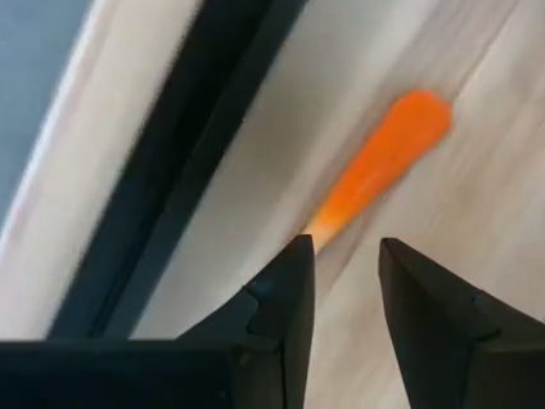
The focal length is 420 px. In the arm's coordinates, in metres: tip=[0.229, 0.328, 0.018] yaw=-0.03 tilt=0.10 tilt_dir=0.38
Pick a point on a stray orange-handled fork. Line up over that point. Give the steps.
Stray orange-handled fork: at (382, 157)
Going straight down, the gripper lands at: (339, 226)
Offset right in the image: about 0.012 m
Offset up in the image: about 0.021 m
Image right, in the arm's axes = (cos(yaw), sin(yaw)) = (cos(-0.03), sin(-0.03)) = (1.000, -0.030)
Image up, in the arm's axes = (-sin(yaw), cos(yaw)) = (0.030, 1.000)
Move = offset right * image right + offset up * image up = 0.012 * (1.000, -0.030) + 0.021 * (0.030, 1.000) = (0.013, 0.021) m
New position = tip + move = (0.229, 0.328) + (0.013, 0.021) = (0.242, 0.349) m
Length of the move = sqrt(0.013^2 + 0.021^2) = 0.025 m
Lined up before moving (within 0.02 m)? 0.025 >= 0.02, so no
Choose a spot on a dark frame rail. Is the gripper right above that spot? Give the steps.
Dark frame rail: at (198, 139)
Going straight down, the gripper lands at: (339, 226)
Offset right in the image: about -0.038 m
Offset up in the image: about 0.030 m
Image right, in the arm's axes = (cos(yaw), sin(yaw)) = (cos(-0.03), sin(-0.03)) = (1.000, -0.030)
Image up, in the arm's axes = (-sin(yaw), cos(yaw)) = (0.030, 1.000)
Move = offset right * image right + offset up * image up = -0.038 * (1.000, -0.030) + 0.030 * (0.030, 1.000) = (-0.037, 0.031) m
New position = tip + move = (0.229, 0.328) + (-0.037, 0.031) = (0.192, 0.359) m
Length of the move = sqrt((-0.037)^2 + 0.031^2) = 0.048 m
Lined up (within 0.02 m)? 0.048 >= 0.02, so no
